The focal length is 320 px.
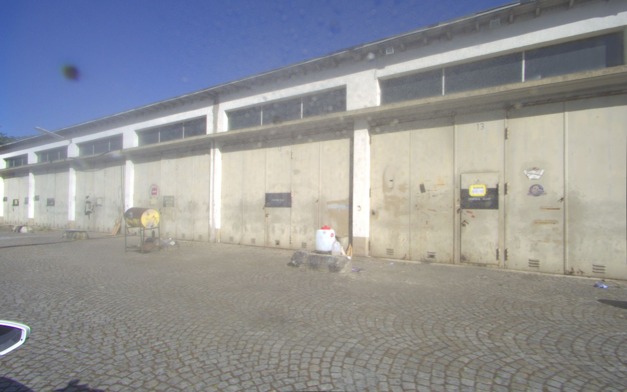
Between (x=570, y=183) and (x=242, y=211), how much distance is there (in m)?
9.29

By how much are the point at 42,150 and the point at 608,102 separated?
2789cm

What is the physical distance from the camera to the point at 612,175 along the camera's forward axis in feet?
20.8

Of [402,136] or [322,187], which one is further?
[322,187]

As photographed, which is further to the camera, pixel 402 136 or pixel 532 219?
pixel 402 136

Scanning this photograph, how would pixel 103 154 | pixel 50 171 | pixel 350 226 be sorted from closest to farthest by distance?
pixel 350 226 < pixel 103 154 < pixel 50 171

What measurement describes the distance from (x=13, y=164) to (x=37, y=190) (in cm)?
531

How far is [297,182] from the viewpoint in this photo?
10317 mm

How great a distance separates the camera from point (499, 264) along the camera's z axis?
23.9ft

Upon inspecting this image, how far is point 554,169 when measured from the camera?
681cm

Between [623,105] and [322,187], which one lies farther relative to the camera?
[322,187]

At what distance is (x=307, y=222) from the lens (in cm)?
1006

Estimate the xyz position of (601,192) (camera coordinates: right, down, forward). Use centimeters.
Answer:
(576, -19, 643)

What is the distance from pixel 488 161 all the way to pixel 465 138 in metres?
0.74

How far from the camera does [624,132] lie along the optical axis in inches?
246

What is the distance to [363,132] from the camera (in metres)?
9.00

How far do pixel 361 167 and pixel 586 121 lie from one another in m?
4.94

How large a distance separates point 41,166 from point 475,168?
25468mm

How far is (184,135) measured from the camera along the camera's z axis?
13453 millimetres

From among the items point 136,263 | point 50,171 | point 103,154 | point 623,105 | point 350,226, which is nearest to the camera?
point 623,105

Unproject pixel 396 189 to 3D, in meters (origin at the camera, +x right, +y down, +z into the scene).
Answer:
(2.21, -0.32, 8.57)

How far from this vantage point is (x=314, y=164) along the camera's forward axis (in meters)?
9.97

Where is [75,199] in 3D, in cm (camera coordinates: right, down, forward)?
(-1374, -15, 1848)
